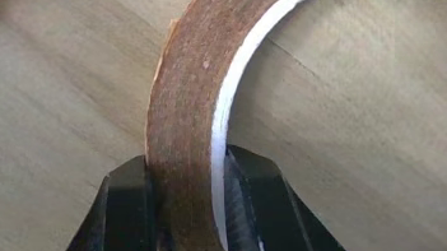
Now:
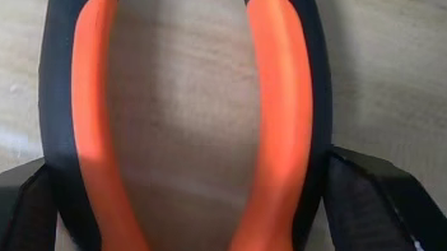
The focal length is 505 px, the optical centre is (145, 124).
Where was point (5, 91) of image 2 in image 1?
out of view
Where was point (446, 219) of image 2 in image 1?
on the gripper
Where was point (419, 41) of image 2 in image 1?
out of view
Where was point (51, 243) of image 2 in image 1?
on the gripper
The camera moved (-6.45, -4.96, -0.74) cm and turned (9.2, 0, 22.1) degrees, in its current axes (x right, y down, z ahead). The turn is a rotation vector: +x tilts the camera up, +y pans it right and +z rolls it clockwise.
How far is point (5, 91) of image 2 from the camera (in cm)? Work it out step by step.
Same point in image 1: out of view, so can't triangulate
Depth by eye ~ 11.3 cm
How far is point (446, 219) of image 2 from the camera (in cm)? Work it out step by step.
Same point in image 1: it moves with the camera, so can't triangulate
Depth by eye ~ 7.0 cm
